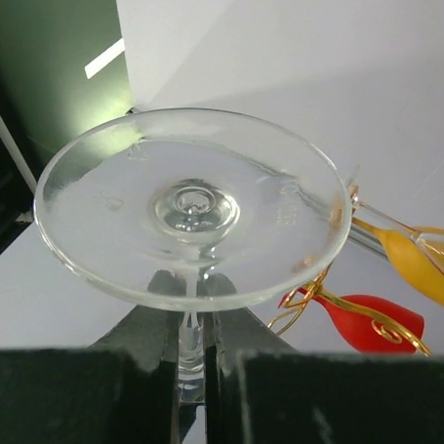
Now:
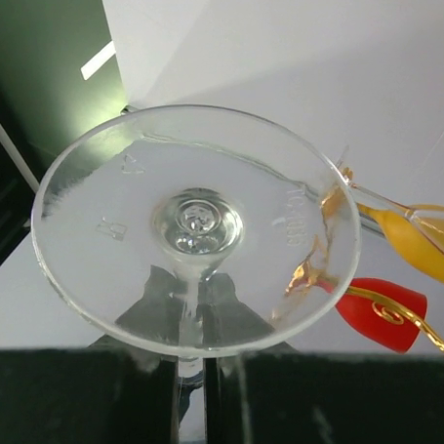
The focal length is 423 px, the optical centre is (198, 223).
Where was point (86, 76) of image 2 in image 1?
[89, 75]
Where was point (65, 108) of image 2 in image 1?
[67, 106]
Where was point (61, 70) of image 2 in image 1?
[65, 67]
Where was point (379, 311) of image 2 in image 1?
[378, 329]
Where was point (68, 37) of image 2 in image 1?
[76, 35]
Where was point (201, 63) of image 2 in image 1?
[211, 72]
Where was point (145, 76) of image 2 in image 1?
[154, 80]
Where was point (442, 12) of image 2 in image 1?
out of view
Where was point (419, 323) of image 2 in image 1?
[416, 343]
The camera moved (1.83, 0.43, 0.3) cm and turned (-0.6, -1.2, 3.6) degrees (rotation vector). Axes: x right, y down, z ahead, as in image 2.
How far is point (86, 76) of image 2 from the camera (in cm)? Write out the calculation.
In image 1: (89, 75)
Lens distortion: small
Corrected for the turn = (89, 75) rotated by (0.6, 1.2, -3.6) degrees = (89, 78)
Shift in x = 89 - 86 = 3 px, too small to triangulate
Depth ≈ 171.6 cm
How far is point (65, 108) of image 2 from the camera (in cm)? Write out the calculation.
In image 1: (67, 106)
Lens distortion: small
Corrected for the turn = (67, 106) rotated by (0.6, 1.2, -3.6) degrees = (69, 110)
Shift in x = 69 - 65 = 4 px, too small to triangulate
Depth ≈ 190.3 cm
